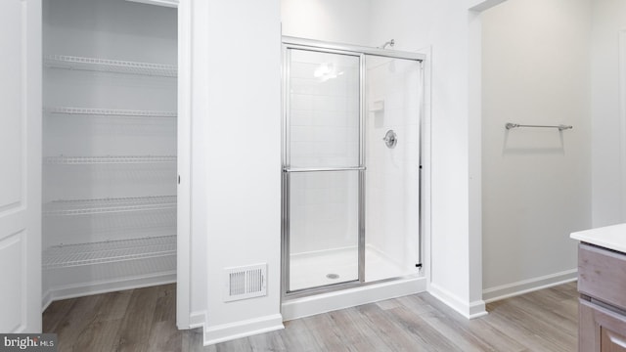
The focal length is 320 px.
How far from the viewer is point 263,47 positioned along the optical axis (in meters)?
2.02

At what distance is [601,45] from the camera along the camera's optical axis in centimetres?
287

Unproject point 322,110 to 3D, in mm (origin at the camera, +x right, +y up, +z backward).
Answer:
(83, 581, -2877)

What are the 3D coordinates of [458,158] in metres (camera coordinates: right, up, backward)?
(1.06, 0.12, -2.35)

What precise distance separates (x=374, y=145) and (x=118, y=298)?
261 centimetres

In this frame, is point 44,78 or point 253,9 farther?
point 44,78

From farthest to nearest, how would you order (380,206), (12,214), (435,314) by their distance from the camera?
(380,206)
(435,314)
(12,214)

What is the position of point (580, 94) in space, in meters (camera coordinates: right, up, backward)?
(2.41, 0.74, -2.91)

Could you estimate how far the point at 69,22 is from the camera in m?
2.54

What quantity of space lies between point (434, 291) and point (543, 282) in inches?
39.1

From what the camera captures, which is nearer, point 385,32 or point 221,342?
point 221,342

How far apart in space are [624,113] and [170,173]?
393cm

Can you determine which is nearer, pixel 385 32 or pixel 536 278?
pixel 536 278

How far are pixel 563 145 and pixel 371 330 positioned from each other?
93.0 inches

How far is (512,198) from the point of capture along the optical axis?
260cm

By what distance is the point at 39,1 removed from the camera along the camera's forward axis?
5.78ft

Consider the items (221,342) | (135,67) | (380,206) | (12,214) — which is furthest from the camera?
(380,206)

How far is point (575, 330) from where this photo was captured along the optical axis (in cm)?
206

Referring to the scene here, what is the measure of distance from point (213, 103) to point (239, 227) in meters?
0.77

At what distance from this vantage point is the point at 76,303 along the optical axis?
8.07ft

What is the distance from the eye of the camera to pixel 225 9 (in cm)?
193

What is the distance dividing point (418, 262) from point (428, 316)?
0.54 m

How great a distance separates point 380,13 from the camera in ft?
11.1
